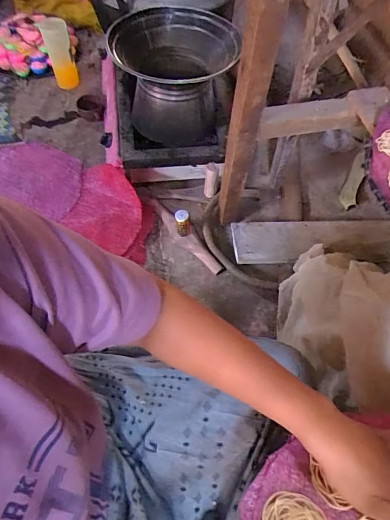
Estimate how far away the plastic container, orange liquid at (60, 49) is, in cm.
125.4
